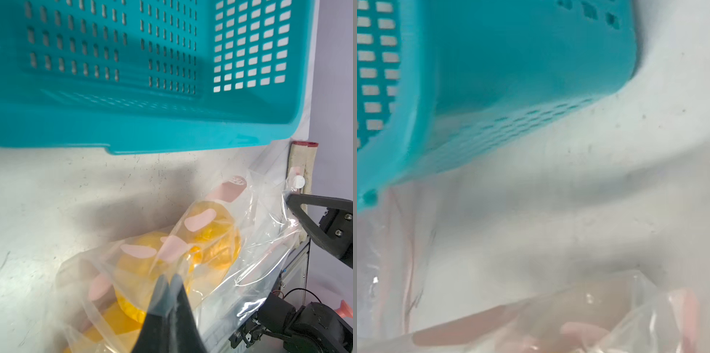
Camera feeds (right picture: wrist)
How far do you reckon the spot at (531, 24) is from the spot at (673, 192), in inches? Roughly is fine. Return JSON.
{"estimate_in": 3}
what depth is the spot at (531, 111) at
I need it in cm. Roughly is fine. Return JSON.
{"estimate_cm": 19}
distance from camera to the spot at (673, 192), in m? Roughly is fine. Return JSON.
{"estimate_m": 0.20}
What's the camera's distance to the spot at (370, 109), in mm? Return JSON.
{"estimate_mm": 368}
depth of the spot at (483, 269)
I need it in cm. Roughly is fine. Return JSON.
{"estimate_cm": 36}
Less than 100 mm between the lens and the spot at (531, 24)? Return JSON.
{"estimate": false}
